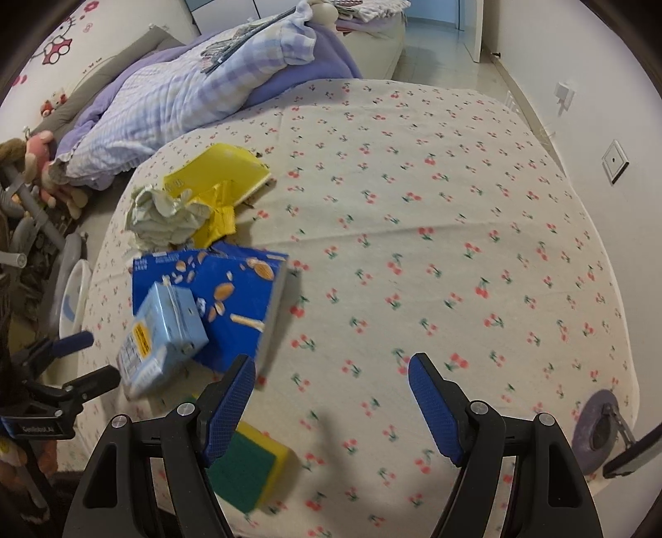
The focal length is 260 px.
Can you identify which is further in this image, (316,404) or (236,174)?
(236,174)

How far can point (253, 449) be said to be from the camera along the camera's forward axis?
0.452 ft

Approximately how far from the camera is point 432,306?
19.0 cm

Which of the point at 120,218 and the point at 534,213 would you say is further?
the point at 120,218

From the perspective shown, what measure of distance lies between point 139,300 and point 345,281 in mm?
194

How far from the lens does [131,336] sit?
16.4 centimetres

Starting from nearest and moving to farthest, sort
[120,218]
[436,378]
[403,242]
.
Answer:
[436,378] < [403,242] < [120,218]

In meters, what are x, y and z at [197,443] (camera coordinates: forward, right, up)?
(0.060, -0.042, -0.046)

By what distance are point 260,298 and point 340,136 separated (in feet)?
0.760

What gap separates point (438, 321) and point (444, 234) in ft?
0.265

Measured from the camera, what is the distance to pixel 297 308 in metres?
0.205

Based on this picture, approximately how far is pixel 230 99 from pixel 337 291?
387 mm

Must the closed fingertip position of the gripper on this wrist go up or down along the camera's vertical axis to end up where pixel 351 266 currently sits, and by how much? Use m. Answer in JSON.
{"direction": "up", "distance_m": 0.057}

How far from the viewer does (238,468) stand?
0.133 metres

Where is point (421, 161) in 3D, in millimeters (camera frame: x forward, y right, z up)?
(246, 98, 145)

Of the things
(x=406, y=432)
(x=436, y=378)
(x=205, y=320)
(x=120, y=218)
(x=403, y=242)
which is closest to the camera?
(x=436, y=378)

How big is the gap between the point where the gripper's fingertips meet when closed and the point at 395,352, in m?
0.069

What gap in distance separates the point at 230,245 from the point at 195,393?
13.5 centimetres

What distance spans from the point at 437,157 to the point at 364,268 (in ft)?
0.547

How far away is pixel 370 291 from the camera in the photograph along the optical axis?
0.663 feet

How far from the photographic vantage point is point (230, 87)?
0.948 feet

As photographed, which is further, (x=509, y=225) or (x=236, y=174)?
(x=236, y=174)

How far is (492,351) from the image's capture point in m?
0.167

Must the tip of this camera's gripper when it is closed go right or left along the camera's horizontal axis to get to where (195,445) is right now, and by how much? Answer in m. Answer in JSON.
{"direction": "left", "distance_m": 0.043}

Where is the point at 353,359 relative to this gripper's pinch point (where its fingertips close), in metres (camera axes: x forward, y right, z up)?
(0.055, 0.014, -0.014)

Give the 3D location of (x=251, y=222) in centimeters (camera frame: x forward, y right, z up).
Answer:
(24.5, -8.3, 7.1)

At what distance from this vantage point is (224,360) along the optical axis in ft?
0.574
